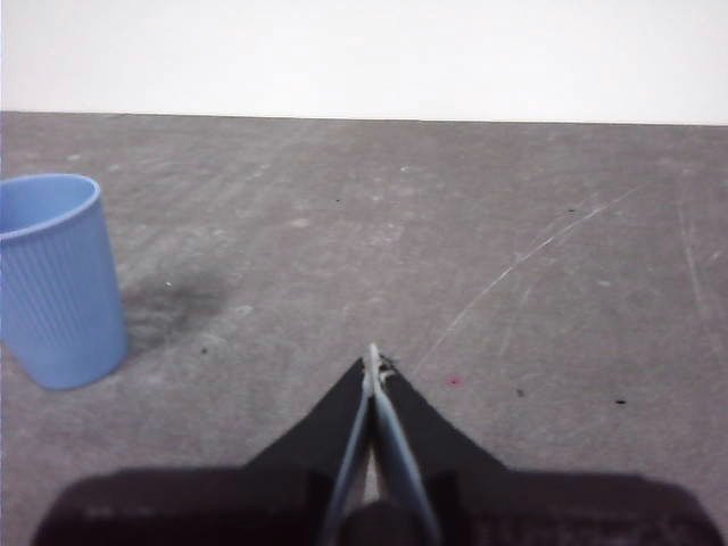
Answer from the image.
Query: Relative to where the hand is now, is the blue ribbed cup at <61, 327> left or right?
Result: Left.
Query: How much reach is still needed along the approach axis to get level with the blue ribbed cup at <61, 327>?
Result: 0.132 m.
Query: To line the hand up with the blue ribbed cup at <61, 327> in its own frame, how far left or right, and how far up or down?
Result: 0.166 m to the left, then 0.055 m down.
